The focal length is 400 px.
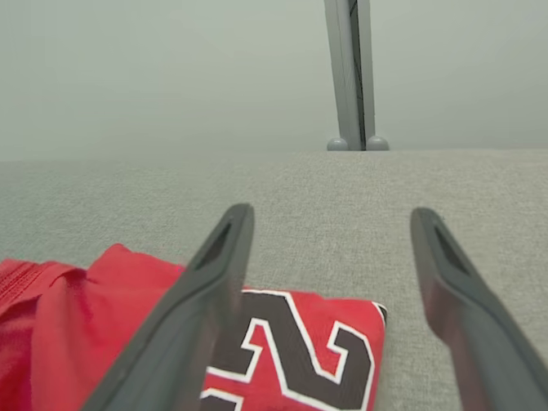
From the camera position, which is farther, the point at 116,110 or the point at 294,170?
the point at 116,110

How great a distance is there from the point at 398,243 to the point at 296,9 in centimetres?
46.7

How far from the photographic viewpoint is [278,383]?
0.165 m

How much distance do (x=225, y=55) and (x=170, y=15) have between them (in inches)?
4.14

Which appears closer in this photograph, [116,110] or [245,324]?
[245,324]

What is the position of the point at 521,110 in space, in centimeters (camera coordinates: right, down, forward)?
(38.3, -14.9, 56.7)

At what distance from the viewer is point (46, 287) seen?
0.223 metres

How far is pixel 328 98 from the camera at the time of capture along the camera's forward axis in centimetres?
65.9

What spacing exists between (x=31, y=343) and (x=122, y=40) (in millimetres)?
653

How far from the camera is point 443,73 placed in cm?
57.7

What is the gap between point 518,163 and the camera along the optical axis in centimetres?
32.3

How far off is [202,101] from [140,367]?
711mm

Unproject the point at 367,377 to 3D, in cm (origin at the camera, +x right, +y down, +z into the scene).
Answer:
(4.0, 7.4, 16.9)

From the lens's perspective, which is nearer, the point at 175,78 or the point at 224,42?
the point at 224,42

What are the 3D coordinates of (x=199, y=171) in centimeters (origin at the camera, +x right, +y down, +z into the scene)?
(-7.3, -3.4, 41.4)

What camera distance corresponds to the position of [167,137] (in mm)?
812

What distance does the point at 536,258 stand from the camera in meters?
0.223

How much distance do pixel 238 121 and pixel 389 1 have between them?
0.328 m

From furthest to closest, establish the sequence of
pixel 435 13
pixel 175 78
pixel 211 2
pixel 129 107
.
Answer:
pixel 129 107 > pixel 175 78 > pixel 211 2 > pixel 435 13

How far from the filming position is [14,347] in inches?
7.28

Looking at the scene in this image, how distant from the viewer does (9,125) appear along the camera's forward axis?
925mm

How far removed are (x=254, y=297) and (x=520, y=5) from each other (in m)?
0.553

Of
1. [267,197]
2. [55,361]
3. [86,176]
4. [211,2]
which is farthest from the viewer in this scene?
[211,2]
